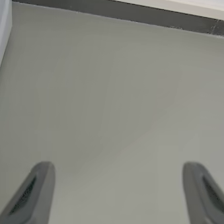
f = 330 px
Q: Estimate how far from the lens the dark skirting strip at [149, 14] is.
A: 0.852 m
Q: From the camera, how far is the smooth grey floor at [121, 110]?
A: 0.630 m
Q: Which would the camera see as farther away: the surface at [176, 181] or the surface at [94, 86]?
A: the surface at [94, 86]
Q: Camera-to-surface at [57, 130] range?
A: 0.564 m
